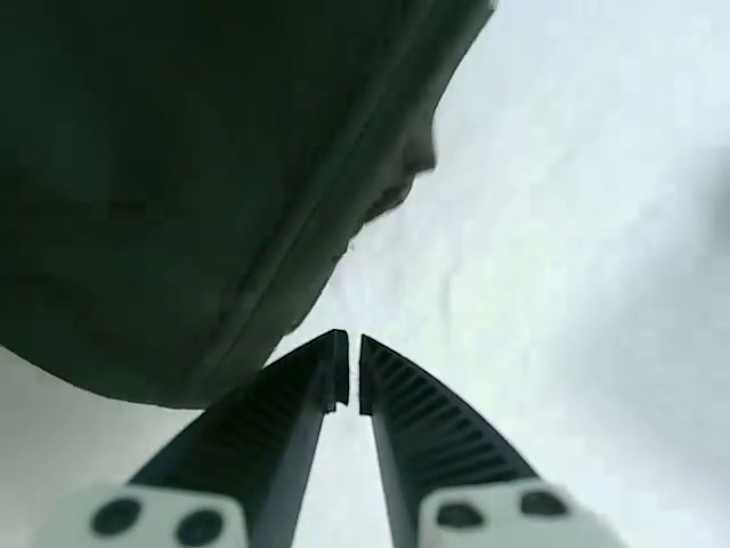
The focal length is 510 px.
The surface at <680, 241> sits 16.9 cm from the camera.
From where the picture was taken, the surface at <365, 488> is about 18.8 cm away.
The distance of the surface at <365, 488> from the surface at <680, 241> is about 13.7 cm.
Comparing the surface at <578, 133> and the surface at <144, 507>, the smaller distance from the camera belongs to the surface at <144, 507>.
